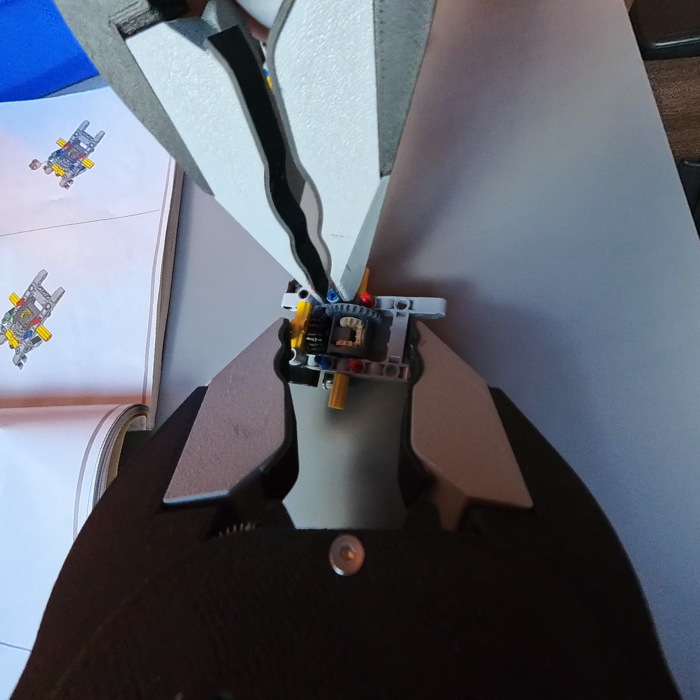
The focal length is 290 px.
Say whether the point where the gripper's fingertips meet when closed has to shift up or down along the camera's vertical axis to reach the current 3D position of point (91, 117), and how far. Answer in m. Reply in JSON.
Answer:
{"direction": "up", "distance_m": 0.167}

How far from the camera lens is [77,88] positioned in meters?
0.249

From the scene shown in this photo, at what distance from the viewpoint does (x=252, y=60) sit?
0.083 meters

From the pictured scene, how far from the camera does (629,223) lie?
15.5 centimetres

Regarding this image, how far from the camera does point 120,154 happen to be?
0.214 m

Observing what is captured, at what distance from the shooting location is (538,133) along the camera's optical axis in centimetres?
17.6

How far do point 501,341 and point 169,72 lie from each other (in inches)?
6.26

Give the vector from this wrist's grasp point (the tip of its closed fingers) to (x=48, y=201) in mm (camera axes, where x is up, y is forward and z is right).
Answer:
(92, 59, -217)

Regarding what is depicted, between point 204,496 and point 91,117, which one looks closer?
point 204,496

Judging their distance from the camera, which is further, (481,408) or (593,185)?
(593,185)

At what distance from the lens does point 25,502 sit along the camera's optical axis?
0.136m

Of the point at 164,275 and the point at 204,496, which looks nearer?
the point at 204,496

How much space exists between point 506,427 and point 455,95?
22.0cm

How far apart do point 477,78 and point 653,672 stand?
274mm

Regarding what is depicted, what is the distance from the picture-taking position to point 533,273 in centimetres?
15.5

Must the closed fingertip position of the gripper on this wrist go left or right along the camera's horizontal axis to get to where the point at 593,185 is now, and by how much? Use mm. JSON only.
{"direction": "right", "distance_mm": 136}

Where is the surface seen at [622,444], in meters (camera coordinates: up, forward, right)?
(-0.042, 0.130, 0.121)

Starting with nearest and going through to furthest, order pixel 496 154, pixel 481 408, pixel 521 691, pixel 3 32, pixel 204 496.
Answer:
pixel 521 691 → pixel 204 496 → pixel 481 408 → pixel 496 154 → pixel 3 32

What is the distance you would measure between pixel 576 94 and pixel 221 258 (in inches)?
9.46

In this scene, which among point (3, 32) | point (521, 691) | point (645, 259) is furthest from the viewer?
point (3, 32)

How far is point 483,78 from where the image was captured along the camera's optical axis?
0.631ft

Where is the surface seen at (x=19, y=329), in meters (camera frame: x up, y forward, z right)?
(0.013, 0.186, -0.209)

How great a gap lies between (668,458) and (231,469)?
6.91 inches

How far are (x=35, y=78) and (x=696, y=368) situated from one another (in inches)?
19.04

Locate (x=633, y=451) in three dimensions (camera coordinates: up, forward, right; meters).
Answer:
(-0.045, 0.129, 0.124)

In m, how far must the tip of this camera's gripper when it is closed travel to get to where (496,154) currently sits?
0.138

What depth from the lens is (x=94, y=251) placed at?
19.4cm
